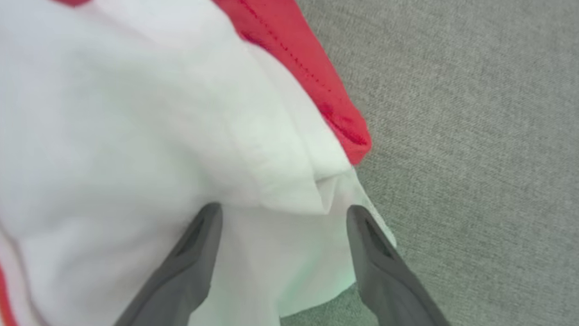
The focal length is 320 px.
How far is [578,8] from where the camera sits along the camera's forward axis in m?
0.159

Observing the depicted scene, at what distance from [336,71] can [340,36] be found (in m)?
0.015

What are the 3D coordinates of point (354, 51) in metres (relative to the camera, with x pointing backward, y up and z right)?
(-0.126, 0.044, 0.026)

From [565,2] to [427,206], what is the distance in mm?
136

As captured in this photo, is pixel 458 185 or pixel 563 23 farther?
pixel 563 23

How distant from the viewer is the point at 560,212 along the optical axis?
0.450 ft

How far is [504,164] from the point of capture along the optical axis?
0.437 feet

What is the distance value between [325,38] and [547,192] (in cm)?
11.5

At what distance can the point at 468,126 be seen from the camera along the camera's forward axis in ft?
0.432

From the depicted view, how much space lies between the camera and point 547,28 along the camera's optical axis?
0.151 m

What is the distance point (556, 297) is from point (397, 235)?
79mm

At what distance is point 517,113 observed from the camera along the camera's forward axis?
0.138 m

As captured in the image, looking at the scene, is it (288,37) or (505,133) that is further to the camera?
(505,133)

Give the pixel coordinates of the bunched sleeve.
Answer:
(113, 120)

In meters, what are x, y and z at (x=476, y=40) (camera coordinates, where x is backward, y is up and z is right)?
(-0.139, 0.054, 0.082)

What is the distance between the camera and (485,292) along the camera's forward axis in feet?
0.411

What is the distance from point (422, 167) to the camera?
4.92 inches
